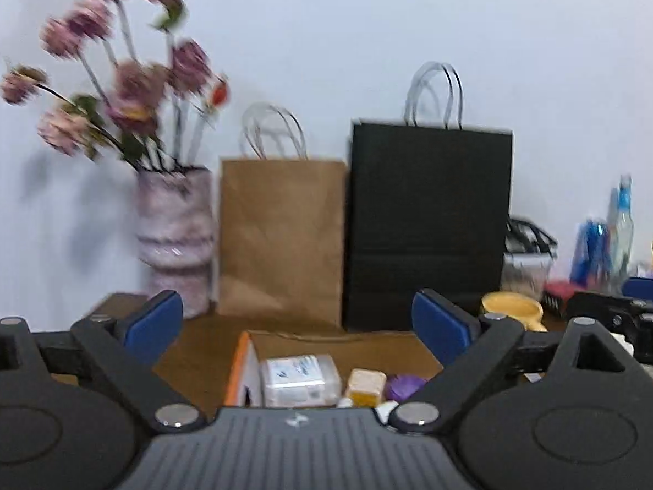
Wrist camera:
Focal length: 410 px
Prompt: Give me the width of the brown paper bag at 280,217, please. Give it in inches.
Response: I'd put it at 8.1 inches.

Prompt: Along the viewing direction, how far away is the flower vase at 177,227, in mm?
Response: I'd say 606 millimeters.

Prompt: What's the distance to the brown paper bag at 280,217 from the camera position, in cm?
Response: About 65.9 centimeters.

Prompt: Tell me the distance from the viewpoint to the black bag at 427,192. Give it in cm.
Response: That's 60.0 centimeters.

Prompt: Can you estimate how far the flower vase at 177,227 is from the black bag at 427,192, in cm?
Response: Around 38.3 centimeters, point to point.

